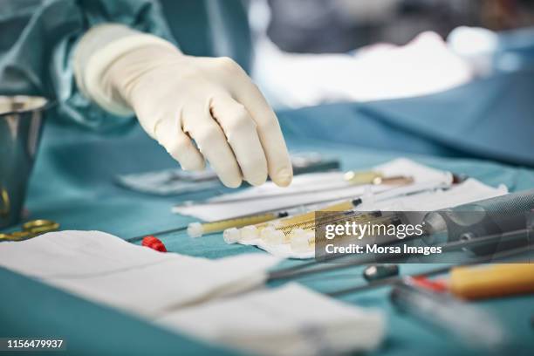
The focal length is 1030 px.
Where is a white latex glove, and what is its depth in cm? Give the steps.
Position in the image: (188, 105)
Edge pixels: (80, 42), (291, 169)
Size in the image = √((291 - 80)² + (169 - 42)²) = 246 px
True size ≈ 21.0 cm
Distance from the camera = focal length · true size / size in the image = 1030 · 21.0 / 246 = 87.9 cm
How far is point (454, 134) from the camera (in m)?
1.210
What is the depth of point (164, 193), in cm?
102.0
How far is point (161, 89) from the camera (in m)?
0.901
